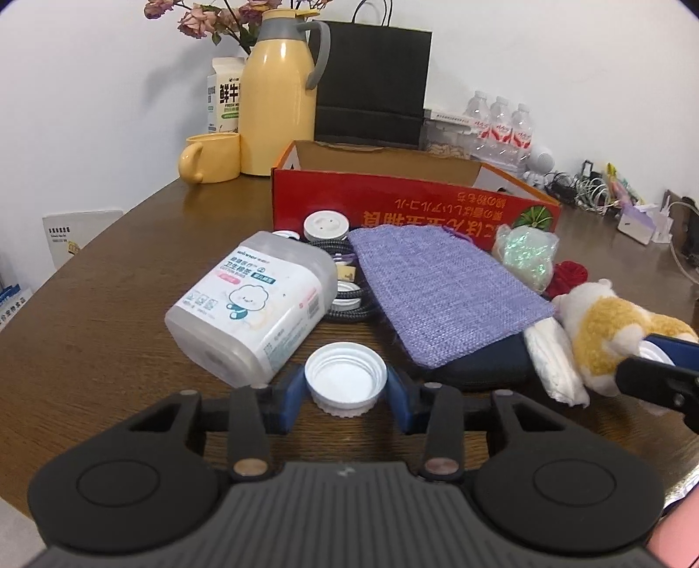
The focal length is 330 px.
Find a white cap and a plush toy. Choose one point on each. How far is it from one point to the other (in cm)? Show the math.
White cap: at (346, 379), depth ≈ 15.2 cm
Plush toy: at (612, 332), depth ≈ 14.3 cm
Gap across the image ≈ 15.7 cm
Depth gap = 15.2 - 14.3 = 0.9 cm
Straight-line distance = √(gap across the image² + depth gap²) = √(15.7² + 0.9²) = 15.7 cm
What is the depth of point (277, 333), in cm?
15.2
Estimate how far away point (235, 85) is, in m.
0.513
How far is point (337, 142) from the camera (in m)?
0.639
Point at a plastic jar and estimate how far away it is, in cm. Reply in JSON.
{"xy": [254, 310], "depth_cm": 15.2}
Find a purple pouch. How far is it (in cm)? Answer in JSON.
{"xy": [441, 289], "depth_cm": 20.1}
